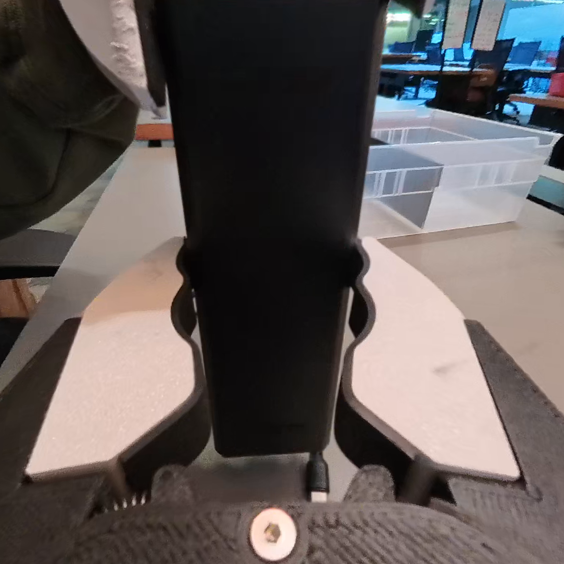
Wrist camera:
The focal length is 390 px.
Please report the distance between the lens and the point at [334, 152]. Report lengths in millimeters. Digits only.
94
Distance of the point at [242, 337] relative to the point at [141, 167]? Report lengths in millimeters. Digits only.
595
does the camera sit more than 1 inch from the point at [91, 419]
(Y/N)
Y
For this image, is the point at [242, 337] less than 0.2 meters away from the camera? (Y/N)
Y
